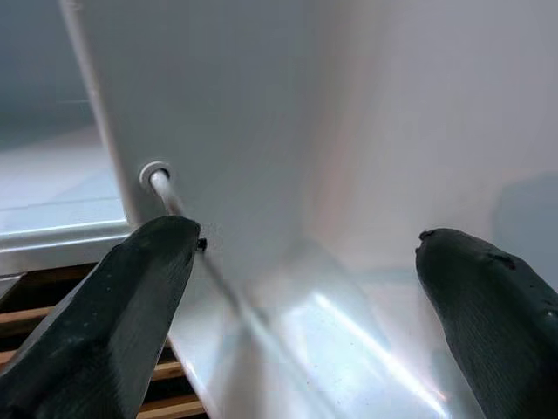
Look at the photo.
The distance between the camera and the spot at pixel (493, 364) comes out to 0.07 m.
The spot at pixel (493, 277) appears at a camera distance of 0.07 m.
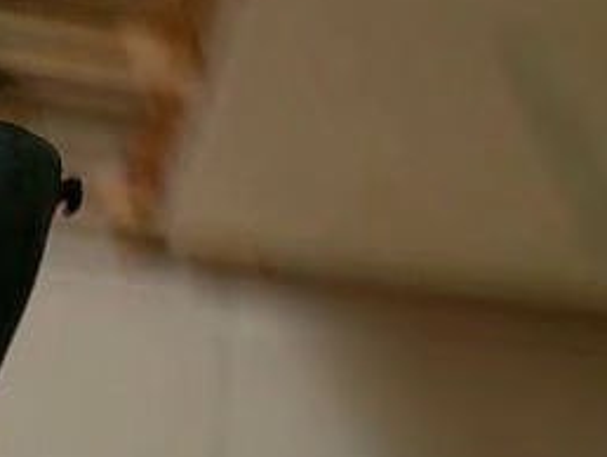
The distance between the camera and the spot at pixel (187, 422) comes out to 0.87 m.
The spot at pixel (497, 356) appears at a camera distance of 0.97 m.
